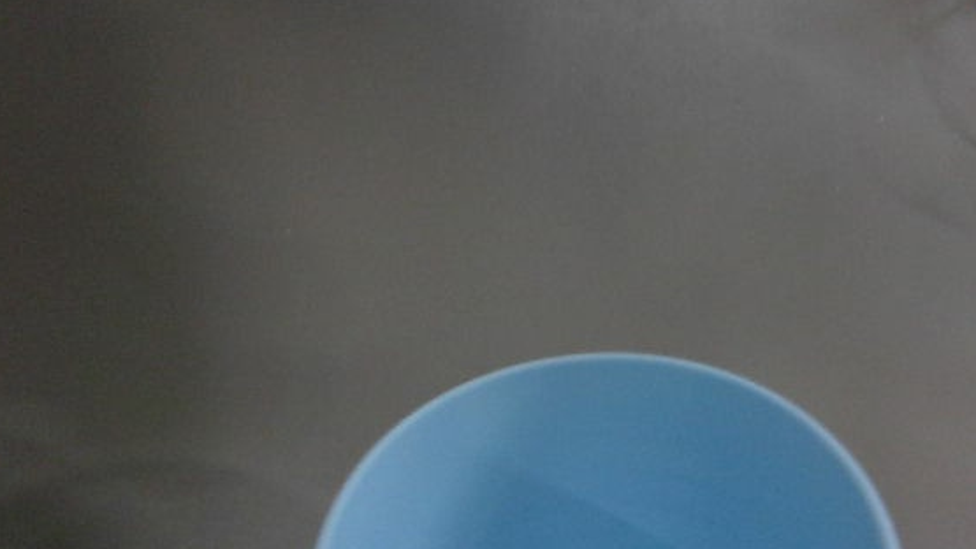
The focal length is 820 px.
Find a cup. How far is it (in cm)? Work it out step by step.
Position in the image: (604, 523)
Endpoints: (331, 509), (885, 509)
Size in pixels = 885 - 331 = 554 px
True size ≈ 11.0 cm
Distance = focal length * true size / size in pixels = 820 * 11.0 / 554 = 16.3 cm
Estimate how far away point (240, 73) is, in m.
0.231
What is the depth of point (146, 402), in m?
0.207
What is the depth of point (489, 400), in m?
0.156
